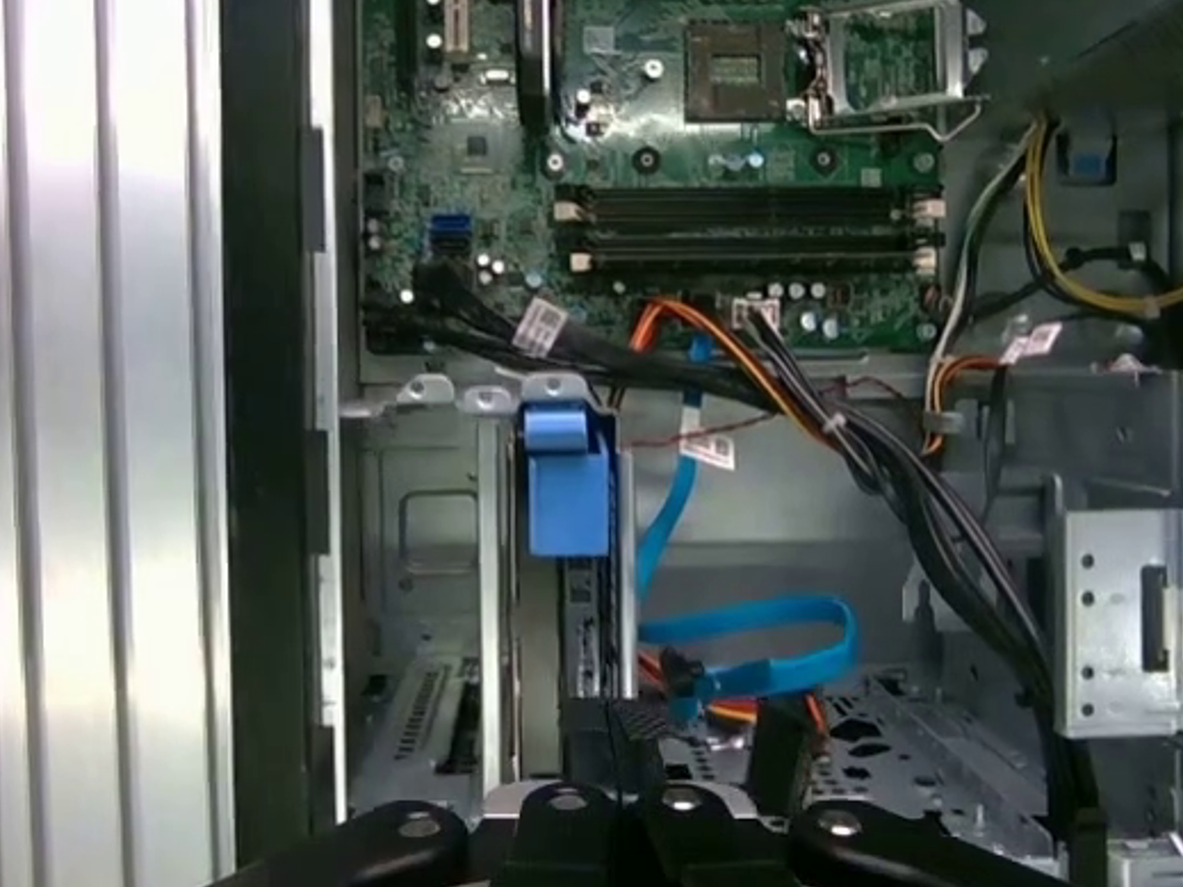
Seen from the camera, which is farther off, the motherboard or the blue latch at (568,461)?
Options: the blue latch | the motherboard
the motherboard

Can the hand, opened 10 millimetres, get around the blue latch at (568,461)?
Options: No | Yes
No

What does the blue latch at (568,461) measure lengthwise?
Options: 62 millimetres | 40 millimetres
40 millimetres

